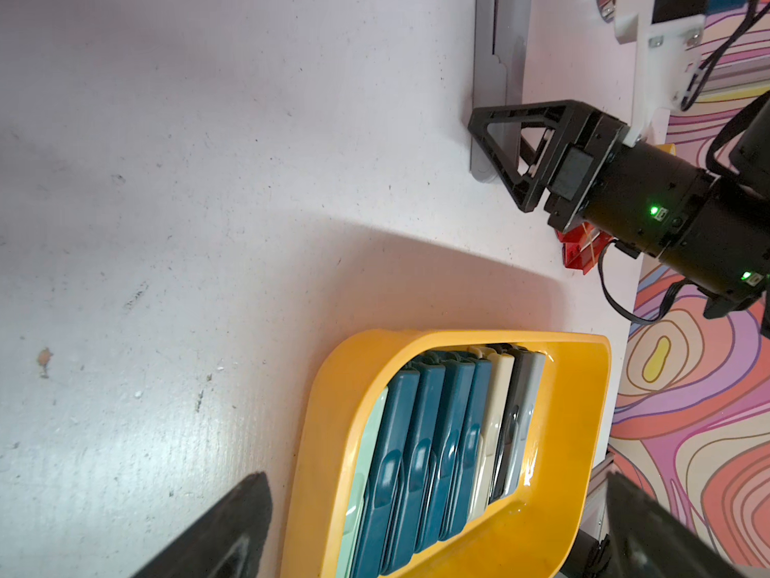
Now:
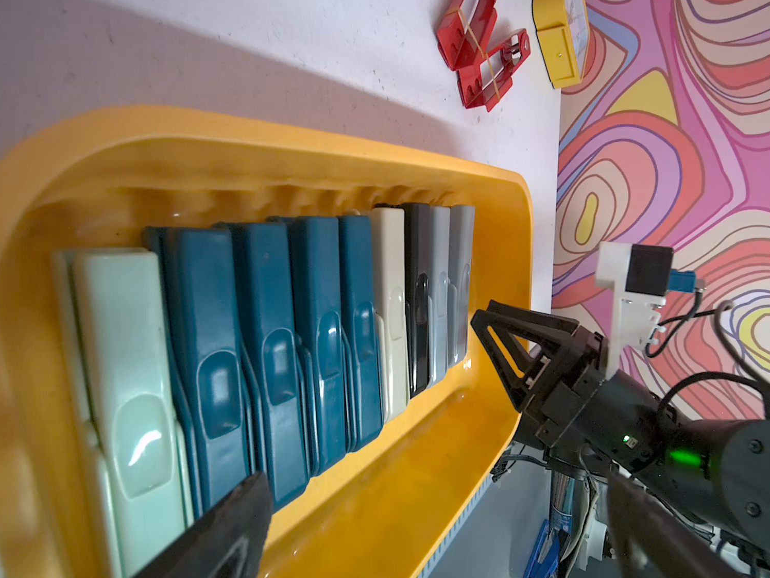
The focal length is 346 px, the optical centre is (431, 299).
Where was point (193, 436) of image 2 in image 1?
[367, 505]
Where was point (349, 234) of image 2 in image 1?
[478, 375]
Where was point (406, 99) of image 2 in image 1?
[525, 265]
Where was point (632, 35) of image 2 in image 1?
hidden
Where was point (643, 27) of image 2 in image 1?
hidden
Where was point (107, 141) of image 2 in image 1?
[416, 355]
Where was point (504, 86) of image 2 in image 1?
[600, 255]
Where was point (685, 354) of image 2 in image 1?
[751, 527]
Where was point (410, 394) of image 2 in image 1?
[488, 502]
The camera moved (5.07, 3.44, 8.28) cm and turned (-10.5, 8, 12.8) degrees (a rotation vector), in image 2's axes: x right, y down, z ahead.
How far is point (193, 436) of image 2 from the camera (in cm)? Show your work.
Same point in image 1: (367, 505)
Lens distortion: small, but non-square pixels can throw off triangulation
Estimated depth ≈ 14.2 cm
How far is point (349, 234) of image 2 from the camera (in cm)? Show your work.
Same point in image 1: (478, 375)
Lens distortion: small
Corrected for the turn = (478, 375) rotated by (10.5, -8, -12.8) degrees = (437, 304)
Disparity in x = 437 − 349 = 88 px
Pixels from centre = 437 − 431 = 6 px
Depth = (focal length × move right − pixels from centre × move ahead) / disparity = (346 × 5.07 − 6 × 8.28) / 88 = (1754.22 − 49.68) / 88 = 1704.54 / 88 = 19.4 cm
